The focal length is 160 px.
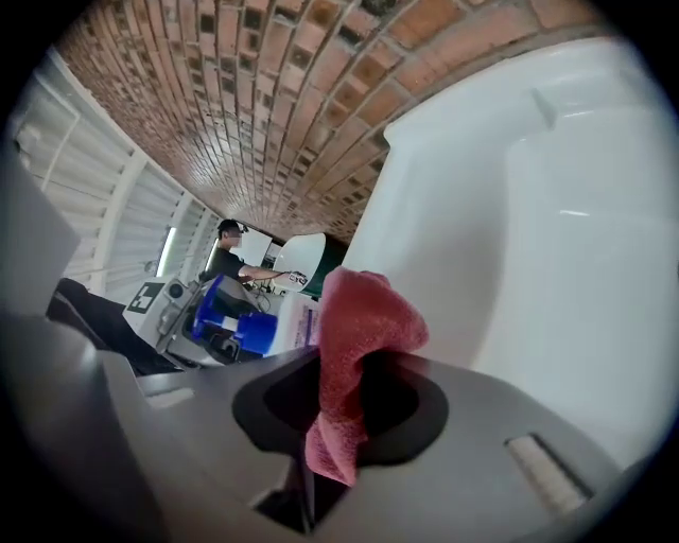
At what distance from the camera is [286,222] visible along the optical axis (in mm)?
1562

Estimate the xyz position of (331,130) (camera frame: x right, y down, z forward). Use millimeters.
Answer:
(-27, -354, 341)

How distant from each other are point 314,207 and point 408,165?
2.483 feet

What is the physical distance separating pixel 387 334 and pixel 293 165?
27.10 inches

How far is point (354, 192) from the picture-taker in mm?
603

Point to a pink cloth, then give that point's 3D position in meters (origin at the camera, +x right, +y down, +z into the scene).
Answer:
[355, 349], at (0.007, 0.044, 0.079)

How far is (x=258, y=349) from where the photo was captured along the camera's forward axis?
0.10m

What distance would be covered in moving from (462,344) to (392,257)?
13.4cm

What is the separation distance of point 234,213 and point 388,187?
2.89 meters

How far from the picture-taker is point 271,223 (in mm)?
1944

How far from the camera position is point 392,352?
0.08m

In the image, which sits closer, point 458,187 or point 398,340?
point 398,340

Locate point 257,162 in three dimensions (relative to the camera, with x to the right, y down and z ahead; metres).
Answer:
(-0.388, -0.480, 0.609)

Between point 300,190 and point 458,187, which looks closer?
point 458,187

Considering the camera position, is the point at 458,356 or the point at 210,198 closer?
the point at 458,356

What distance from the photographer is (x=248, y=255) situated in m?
3.08

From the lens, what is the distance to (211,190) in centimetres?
137.7

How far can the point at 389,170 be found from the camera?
0.877 ft
